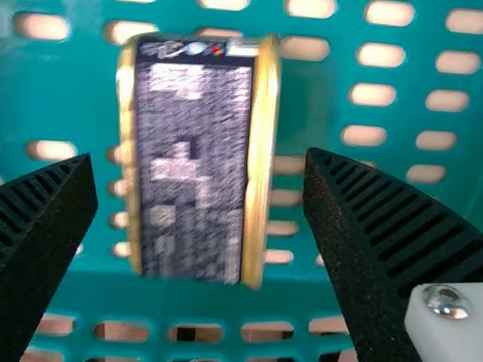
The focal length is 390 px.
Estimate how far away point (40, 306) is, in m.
0.098
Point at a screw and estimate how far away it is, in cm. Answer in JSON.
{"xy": [445, 301], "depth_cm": 6.6}
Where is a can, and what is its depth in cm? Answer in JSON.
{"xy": [198, 95], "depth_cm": 12.8}
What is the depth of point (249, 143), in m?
0.131
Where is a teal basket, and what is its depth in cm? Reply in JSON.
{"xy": [423, 85], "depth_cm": 18.1}
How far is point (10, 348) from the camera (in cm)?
8.5
